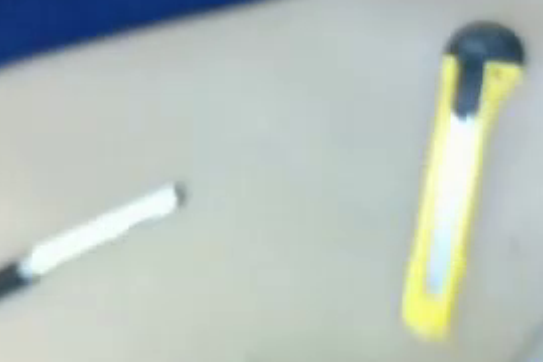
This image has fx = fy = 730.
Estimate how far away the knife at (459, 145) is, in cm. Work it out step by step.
Actual span ~ 14.6 cm
Edge pixels: (408, 327), (494, 23)
Apparent span = sqrt((494 - 408)**2 + (327 - 23)**2) = 316 px
Distance = focal length * actual span / apparent span = 730 * 14.6 / 316 = 33.7 cm
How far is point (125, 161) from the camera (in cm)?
36.1
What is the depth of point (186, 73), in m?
0.353
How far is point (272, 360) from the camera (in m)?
0.354
